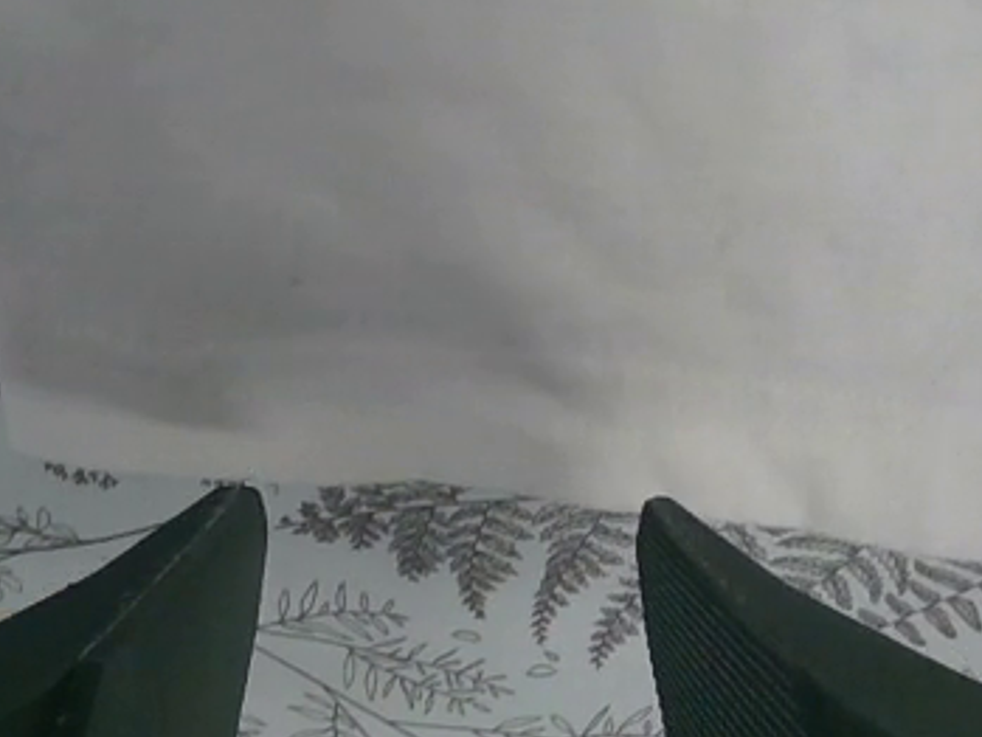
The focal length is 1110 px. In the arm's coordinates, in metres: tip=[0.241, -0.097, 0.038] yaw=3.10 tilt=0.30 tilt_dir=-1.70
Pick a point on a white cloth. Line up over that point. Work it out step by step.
White cloth: at (775, 111)
Going straight down, the gripper lands at: (438, 412)
Gap right in the image ≈ 0.043 m
Gap up in the image ≈ 0.049 m
Image right, in the arm's axes = (cos(yaw), sin(yaw)) = (cos(3.10), sin(3.10)) = (-0.999, 0.042)
Image up, in the arm's axes = (-sin(yaw), cos(yaw)) = (-0.042, -0.999)
Move = gap right * image right + gap up * image up = 0.043 * (-0.999, 0.042) + 0.049 * (-0.042, -0.999) = (-0.045, -0.047) m
New position = tip + move = (0.241, -0.097) + (-0.045, -0.047) = (0.196, -0.144) m
Length of the move = sqrt((-0.045)^2 + (-0.047)^2) = 0.065 m
Lined up before moving (within 0.02 m)? 0.065 >= 0.02, so no
